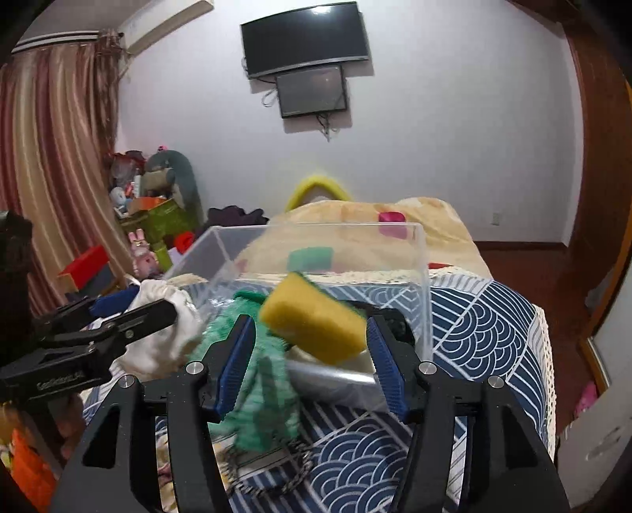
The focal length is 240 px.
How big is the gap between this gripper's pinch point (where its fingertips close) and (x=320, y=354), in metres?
0.025

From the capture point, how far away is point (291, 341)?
0.473 feet

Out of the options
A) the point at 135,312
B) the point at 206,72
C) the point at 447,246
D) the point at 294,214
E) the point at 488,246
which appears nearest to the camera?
the point at 135,312

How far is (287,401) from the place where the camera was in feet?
0.421

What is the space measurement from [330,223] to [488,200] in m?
1.610

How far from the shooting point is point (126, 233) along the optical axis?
1384mm

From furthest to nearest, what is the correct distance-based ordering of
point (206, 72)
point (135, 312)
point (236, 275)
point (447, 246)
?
point (206, 72) > point (447, 246) > point (236, 275) > point (135, 312)

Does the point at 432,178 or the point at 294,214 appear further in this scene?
the point at 432,178

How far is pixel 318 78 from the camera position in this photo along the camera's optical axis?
42.26 inches

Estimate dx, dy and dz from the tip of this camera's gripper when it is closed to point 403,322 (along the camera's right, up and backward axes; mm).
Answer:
(62, -4, -22)

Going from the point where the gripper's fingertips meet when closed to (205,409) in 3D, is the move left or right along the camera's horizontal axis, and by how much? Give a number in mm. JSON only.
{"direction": "left", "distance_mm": 33}

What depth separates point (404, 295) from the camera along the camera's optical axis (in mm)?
244

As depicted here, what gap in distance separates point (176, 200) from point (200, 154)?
1.197ft

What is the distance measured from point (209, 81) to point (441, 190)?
1675mm

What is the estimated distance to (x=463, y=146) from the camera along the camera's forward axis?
114.8 cm

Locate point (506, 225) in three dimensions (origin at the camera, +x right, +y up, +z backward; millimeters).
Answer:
(1431, 269, -1326)

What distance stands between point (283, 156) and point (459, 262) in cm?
123.3

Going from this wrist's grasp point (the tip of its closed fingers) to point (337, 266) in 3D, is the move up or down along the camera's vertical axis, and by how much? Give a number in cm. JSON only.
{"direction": "up", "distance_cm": 3.2}

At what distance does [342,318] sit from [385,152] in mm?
1414

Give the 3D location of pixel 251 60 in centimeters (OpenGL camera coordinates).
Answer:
(-34.3, 120.2, -105.9)

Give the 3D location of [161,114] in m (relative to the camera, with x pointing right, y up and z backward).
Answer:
(-1.108, 1.116, -1.342)

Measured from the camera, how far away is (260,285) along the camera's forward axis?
307 mm

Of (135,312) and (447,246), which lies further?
(447,246)

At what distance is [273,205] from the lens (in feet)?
5.339

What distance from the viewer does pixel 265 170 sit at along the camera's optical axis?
4.927 feet

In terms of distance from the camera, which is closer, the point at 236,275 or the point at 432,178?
the point at 236,275

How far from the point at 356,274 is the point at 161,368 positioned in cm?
22.0
